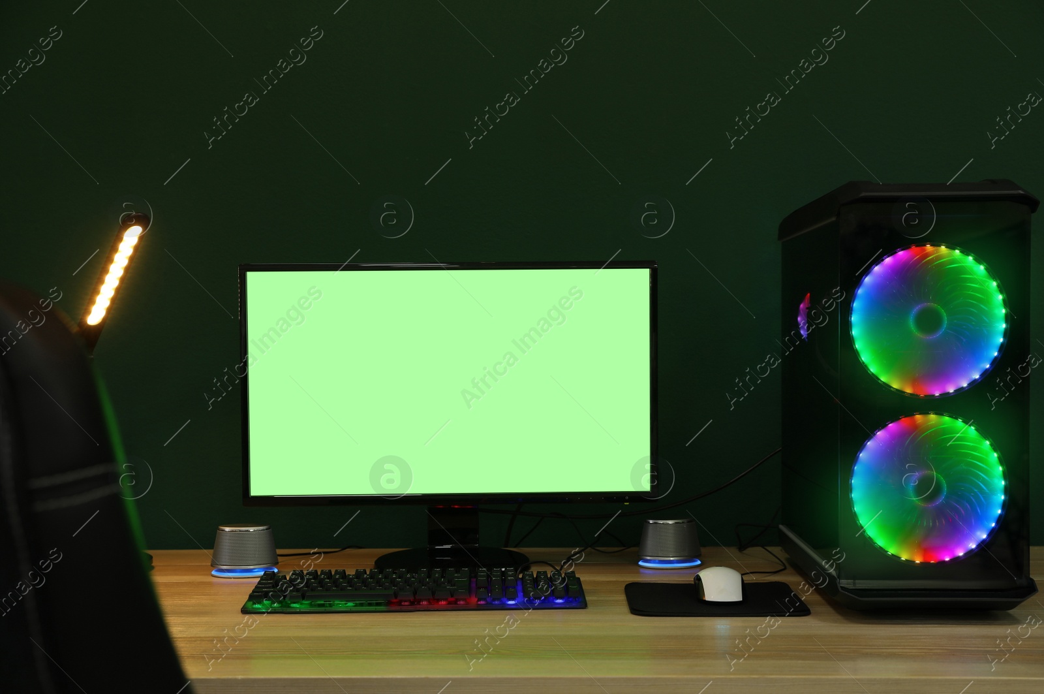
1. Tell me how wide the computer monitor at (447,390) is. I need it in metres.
0.55 m.
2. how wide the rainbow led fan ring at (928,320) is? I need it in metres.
0.18 m.
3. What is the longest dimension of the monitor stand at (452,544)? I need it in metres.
0.21 m.
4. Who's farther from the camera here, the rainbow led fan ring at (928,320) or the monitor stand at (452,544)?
The monitor stand.
